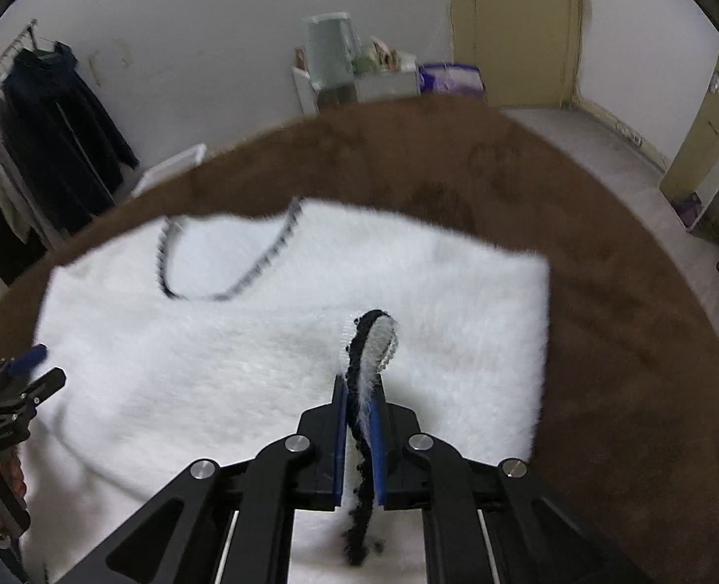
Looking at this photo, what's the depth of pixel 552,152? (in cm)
32 centimetres
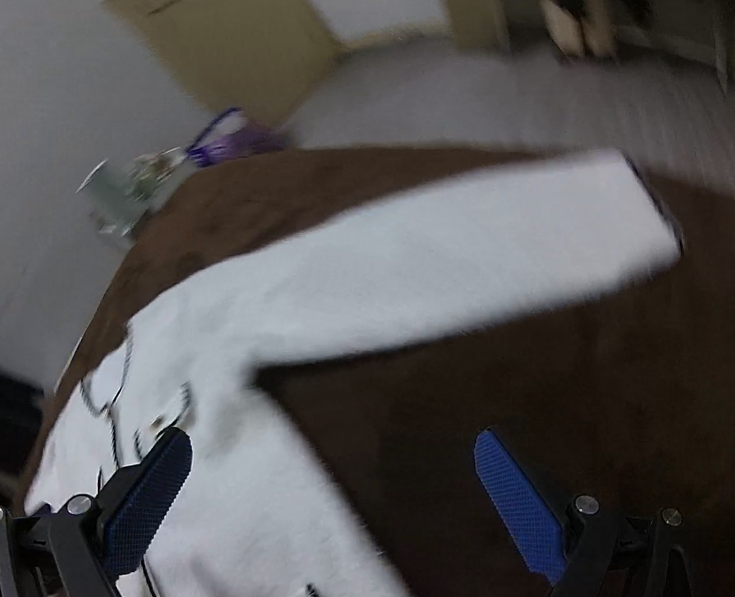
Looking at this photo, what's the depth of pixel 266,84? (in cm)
168 centimetres
